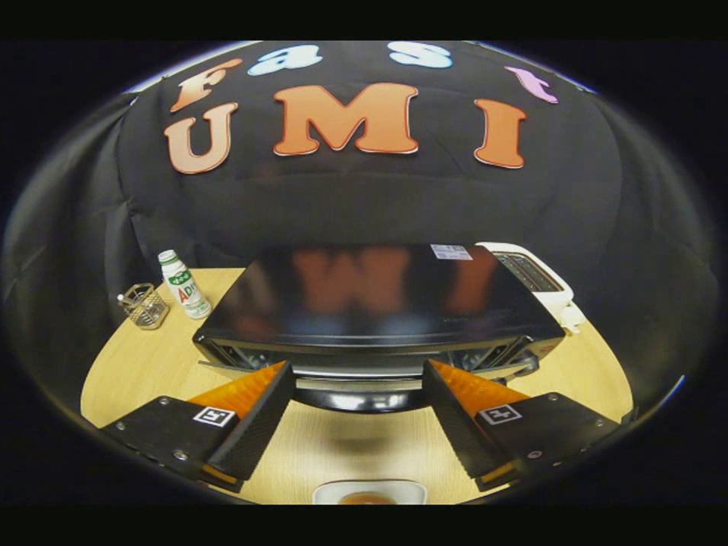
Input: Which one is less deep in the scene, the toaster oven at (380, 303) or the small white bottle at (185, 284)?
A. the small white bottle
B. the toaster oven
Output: B.
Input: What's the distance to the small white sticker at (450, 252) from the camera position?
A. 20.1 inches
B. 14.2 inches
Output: B.
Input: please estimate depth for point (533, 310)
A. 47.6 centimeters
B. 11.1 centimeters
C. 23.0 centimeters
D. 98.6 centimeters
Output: C.
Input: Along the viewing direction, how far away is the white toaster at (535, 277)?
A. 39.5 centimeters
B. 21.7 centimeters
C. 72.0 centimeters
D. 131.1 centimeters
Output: A.
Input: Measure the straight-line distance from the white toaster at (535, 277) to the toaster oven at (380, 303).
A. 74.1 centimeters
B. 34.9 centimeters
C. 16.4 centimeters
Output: B.
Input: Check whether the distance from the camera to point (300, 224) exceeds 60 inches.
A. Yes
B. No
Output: B.
